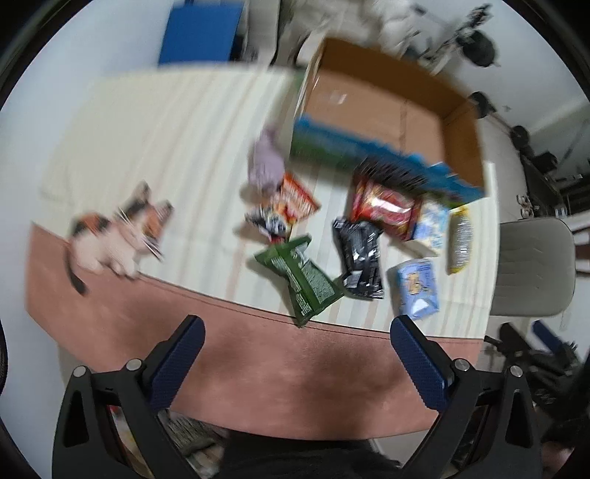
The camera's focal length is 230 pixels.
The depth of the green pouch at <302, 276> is 29.3 centimetres.
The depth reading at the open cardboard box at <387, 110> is 34.2 centimetres.
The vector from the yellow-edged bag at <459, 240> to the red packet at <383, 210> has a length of 17.5 centimetres.
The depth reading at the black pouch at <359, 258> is 30.7 centimetres.
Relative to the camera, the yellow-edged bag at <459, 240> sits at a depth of 33.6 centimetres.
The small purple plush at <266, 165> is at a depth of 30.7 centimetres.
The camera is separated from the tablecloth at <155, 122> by 29.8 centimetres.
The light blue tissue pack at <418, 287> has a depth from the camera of 31.4 centimetres.
